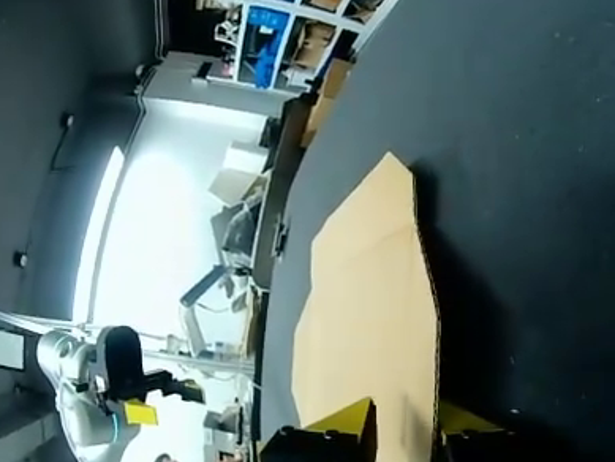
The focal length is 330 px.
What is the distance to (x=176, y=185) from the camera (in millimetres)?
3411

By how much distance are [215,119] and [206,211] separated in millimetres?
1079

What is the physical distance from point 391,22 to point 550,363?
0.359 metres

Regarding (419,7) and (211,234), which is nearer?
(419,7)

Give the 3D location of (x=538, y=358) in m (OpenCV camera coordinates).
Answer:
(0.057, 0.032, 0.064)

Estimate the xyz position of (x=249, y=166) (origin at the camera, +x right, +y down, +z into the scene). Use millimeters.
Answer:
(-630, -667, 3421)

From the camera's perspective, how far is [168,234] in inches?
128.61

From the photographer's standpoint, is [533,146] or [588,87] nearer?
[588,87]

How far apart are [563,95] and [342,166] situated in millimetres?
260

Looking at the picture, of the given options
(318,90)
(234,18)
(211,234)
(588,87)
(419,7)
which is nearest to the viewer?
(588,87)

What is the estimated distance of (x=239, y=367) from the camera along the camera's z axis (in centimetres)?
138.6

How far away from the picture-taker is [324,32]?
2.630m

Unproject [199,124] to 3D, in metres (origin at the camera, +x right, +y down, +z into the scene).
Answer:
(-1.299, -1.235, 3.611)

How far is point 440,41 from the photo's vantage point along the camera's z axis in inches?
6.67

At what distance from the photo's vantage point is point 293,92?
3493 millimetres

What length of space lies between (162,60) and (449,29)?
14.243 ft

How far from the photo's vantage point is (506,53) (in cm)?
10.3

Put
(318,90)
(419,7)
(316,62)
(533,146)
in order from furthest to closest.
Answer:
(316,62) → (318,90) → (419,7) → (533,146)

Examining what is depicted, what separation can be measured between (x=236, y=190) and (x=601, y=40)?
3.520 m

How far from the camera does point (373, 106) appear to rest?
27.2 cm

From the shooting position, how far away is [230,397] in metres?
2.838
